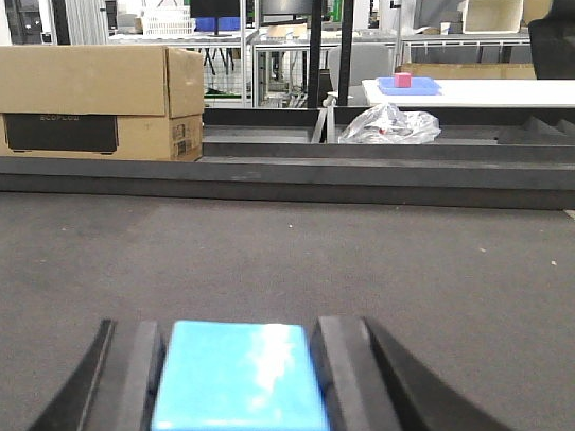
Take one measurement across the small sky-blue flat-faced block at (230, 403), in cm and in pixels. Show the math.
True size ≈ 2.7 cm
Edges: (155, 403), (323, 403)
Size in the image = 323 - 155 = 168 px
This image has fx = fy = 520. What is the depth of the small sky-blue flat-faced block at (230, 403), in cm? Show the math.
Distance from the camera = focal length · true size / size in the image = 520 · 2.7 / 168 = 8.4 cm
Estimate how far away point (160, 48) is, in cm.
96.6
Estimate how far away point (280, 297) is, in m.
0.703
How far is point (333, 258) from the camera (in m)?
0.797
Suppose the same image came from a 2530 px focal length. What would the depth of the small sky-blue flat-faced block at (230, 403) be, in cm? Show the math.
Distance from the camera = focal length · true size / size in the image = 2530 · 2.7 / 168 = 40.7 cm
